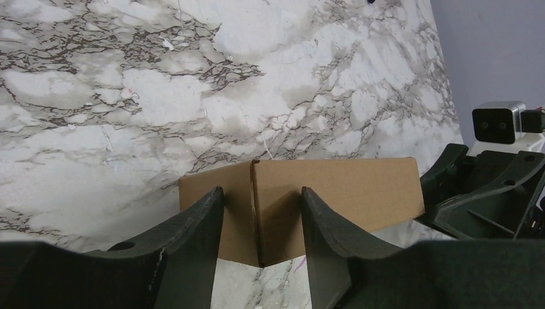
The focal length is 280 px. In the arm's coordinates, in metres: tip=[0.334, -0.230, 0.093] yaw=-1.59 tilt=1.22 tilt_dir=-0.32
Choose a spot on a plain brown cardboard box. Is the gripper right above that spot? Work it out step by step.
Plain brown cardboard box: at (369, 189)
Spot straight below the gripper: (261, 193)
Offset right in the image ≈ 0.084 m
Offset up in the image ≈ 0.008 m
Image right, in the arm's axes = (cos(yaw), sin(yaw)) = (cos(-1.59), sin(-1.59)) = (-0.019, -1.000)
Image up, in the arm's axes = (-sin(yaw), cos(yaw)) = (1.000, -0.019)
Move = offset right × image right + offset up × image up = 0.084 × (-0.019, -1.000) + 0.008 × (1.000, -0.019) = (0.006, -0.084) m
Goal = tip + move = (0.334, -0.230) + (0.006, -0.084) = (0.340, -0.314) m
Distance to move = √(0.006² + (-0.084)²) = 0.084 m
Lined up (within 0.02 m)? 0.084 ≥ 0.02, so no
